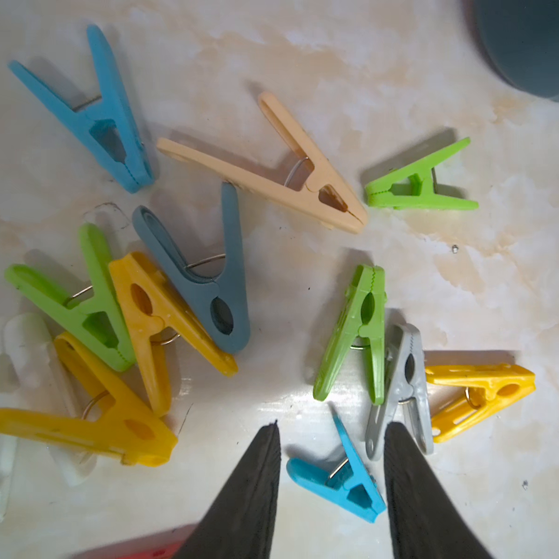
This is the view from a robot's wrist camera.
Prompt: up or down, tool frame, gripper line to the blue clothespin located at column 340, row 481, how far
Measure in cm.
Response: 4.8 cm down

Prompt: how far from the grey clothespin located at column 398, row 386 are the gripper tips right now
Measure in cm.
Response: 4.7 cm

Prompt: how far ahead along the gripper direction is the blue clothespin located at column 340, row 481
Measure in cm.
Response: 1.9 cm

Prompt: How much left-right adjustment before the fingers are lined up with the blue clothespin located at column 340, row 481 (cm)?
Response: 0.6 cm to the right

